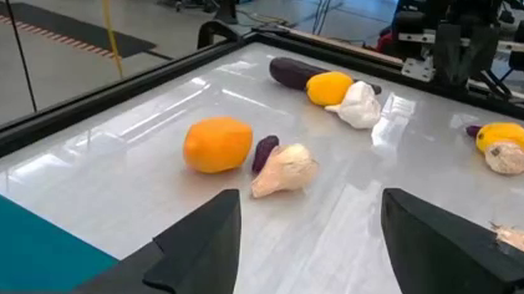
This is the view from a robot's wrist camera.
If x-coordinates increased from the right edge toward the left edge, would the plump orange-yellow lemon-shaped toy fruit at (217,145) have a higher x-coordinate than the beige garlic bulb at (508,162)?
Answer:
yes
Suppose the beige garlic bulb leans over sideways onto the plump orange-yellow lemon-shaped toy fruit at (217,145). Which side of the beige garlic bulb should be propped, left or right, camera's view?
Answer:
left
